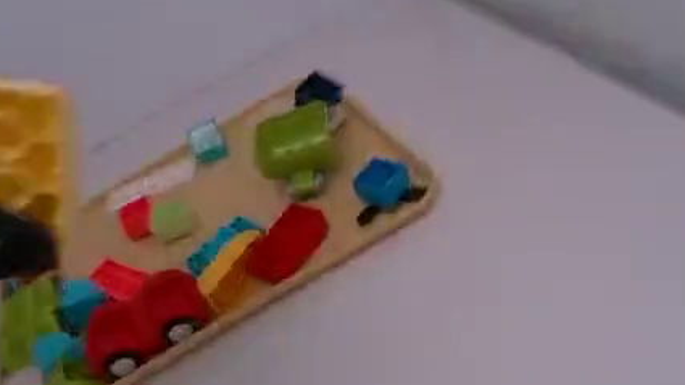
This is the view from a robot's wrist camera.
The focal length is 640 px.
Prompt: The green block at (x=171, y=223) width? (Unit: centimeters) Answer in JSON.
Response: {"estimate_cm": 4.0}

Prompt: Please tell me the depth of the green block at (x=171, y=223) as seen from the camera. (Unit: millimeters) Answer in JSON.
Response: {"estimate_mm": 551}

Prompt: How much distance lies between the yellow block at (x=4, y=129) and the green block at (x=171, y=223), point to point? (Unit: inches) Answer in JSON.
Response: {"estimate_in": 14.7}

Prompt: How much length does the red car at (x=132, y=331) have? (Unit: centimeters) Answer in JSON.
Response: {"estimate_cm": 9.2}

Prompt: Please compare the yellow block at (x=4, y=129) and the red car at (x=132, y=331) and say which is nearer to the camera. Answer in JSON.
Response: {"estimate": "yellow block"}

